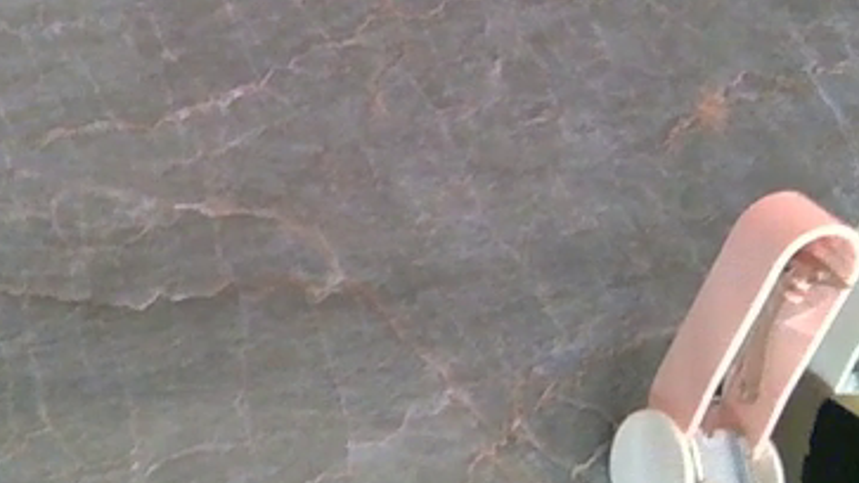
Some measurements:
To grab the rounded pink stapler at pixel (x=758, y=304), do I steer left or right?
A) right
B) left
A
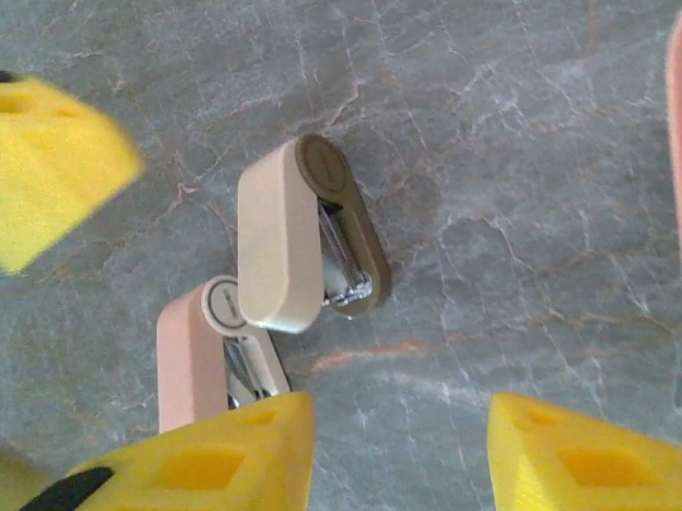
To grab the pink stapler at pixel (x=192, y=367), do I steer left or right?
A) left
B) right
A
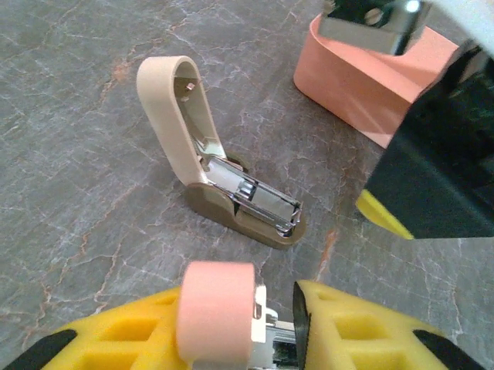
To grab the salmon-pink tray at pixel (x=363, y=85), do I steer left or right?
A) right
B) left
A
